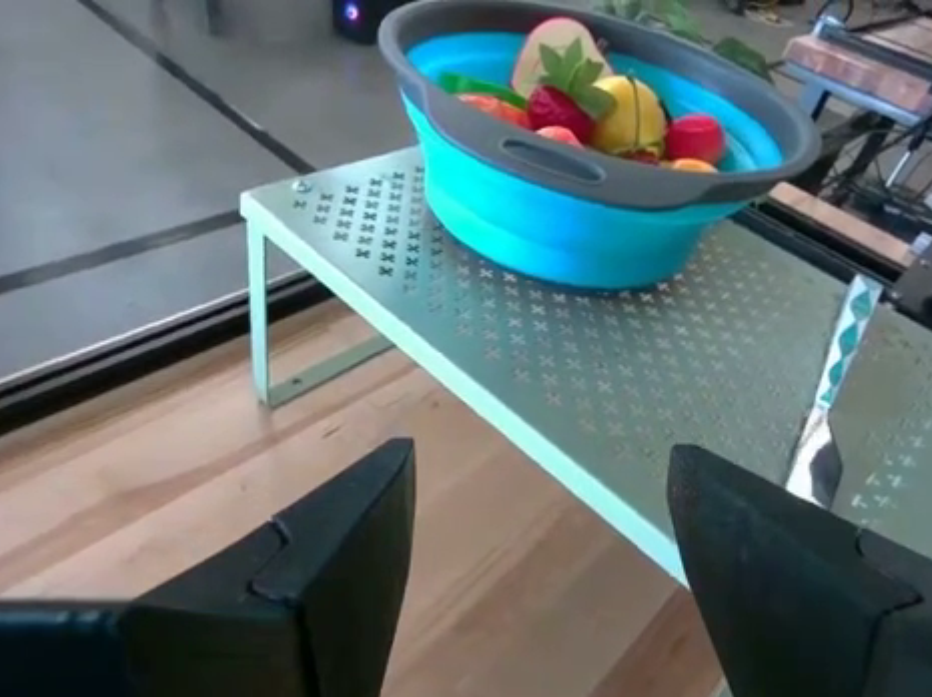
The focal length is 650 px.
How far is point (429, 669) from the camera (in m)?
0.313
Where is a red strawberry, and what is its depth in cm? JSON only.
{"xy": [550, 107], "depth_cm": 28.8}
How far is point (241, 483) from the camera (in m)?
0.370
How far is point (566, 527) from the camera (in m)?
0.389
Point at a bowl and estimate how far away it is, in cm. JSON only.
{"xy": [578, 191], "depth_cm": 20.2}
